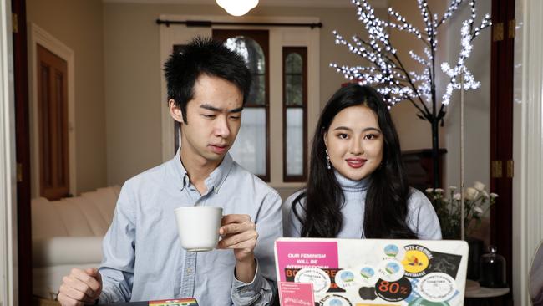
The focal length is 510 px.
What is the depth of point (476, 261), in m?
2.764
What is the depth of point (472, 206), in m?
2.598
